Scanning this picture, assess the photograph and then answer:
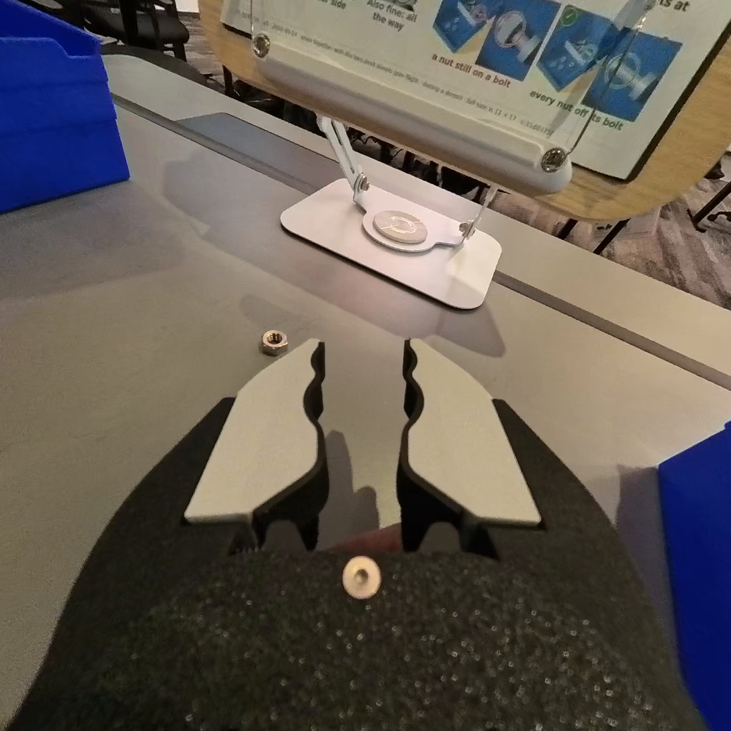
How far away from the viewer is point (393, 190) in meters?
0.421

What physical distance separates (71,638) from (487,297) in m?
0.331

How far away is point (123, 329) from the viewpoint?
0.670ft

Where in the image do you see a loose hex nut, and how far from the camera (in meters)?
[274, 348], 0.211 meters

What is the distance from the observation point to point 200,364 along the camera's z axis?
200 millimetres

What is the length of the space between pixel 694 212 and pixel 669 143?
15.521 feet

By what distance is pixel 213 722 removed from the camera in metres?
0.036

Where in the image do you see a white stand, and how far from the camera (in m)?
(395, 237), 0.322 m

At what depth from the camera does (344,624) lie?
4.4cm

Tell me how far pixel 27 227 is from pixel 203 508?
1.076 feet

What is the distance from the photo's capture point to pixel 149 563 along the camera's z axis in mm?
54

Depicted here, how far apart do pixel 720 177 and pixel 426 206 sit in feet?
20.094

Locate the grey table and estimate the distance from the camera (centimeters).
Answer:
(118,395), 17.7 centimeters

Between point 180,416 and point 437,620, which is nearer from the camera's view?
point 437,620

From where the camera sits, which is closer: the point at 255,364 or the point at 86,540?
the point at 86,540

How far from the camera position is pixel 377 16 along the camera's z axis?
0.185m

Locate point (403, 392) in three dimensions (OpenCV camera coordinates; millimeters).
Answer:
(27, 19, 219)

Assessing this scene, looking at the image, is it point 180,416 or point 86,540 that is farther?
point 180,416

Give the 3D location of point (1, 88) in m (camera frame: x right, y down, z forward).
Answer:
(-0.247, -0.188, 0.208)

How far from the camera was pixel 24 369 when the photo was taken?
0.575ft
